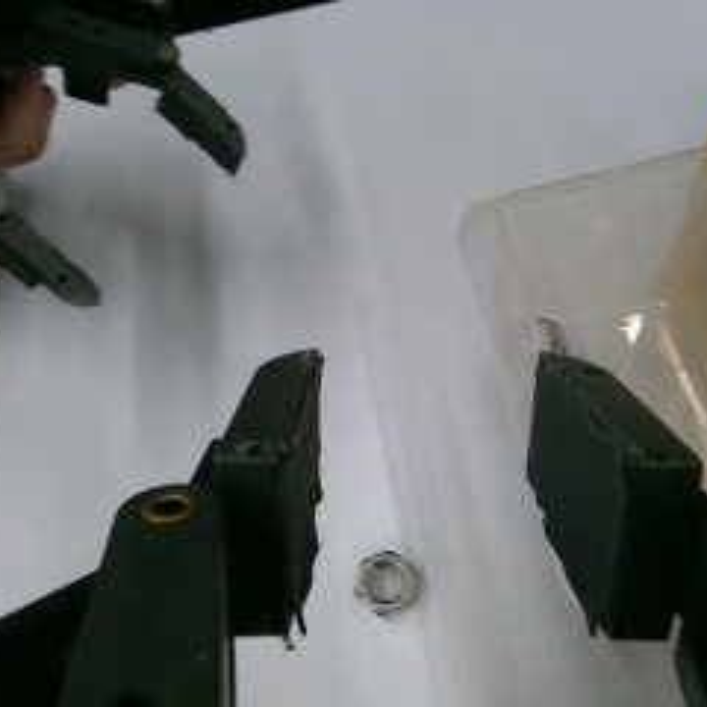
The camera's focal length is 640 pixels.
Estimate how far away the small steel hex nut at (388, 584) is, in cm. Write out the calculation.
Real size ~ 2.3 cm
Endpoints: (364, 560), (410, 606)
Apparent size = sqrt((410 - 364)**2 + (606 - 560)**2) = 65 px
Distance = focal length * real size / apparent size = 640 * 2.3 / 65 = 22.6 cm
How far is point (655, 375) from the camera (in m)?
0.270
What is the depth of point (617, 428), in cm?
7.7
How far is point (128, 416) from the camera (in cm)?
29.3
